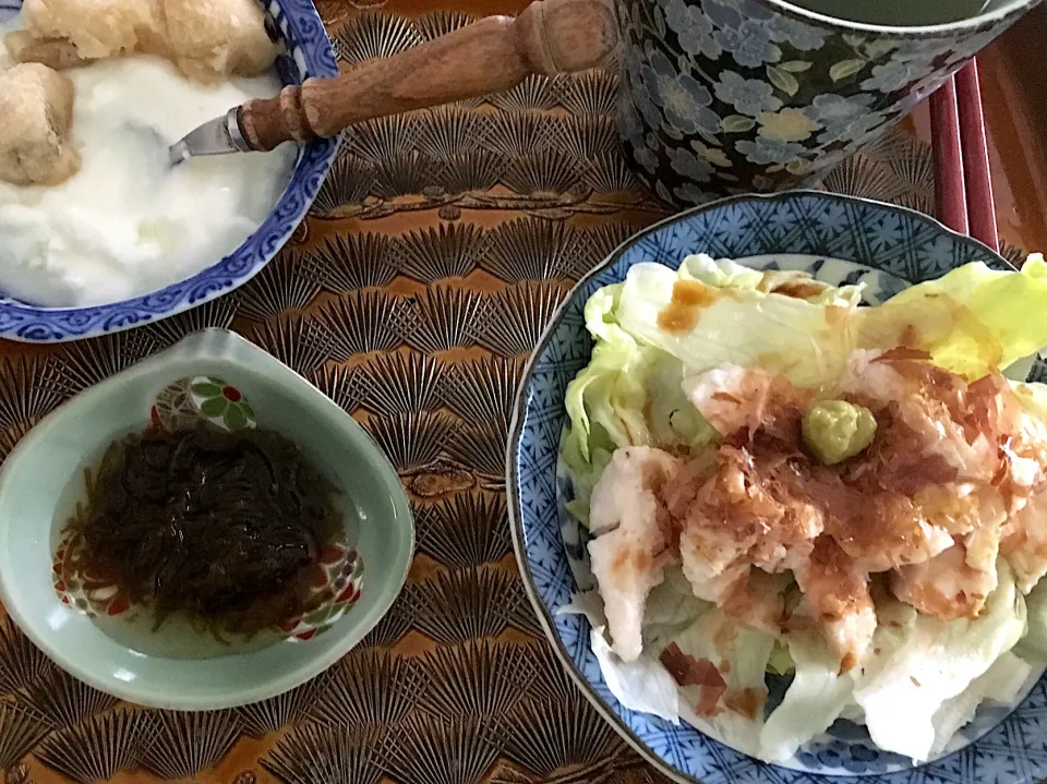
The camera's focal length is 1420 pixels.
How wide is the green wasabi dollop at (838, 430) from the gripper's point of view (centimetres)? 1.9 centimetres
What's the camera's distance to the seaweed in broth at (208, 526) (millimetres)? 421 millimetres
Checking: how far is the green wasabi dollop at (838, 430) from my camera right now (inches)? 14.6 inches
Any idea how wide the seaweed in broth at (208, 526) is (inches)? 3.0 inches
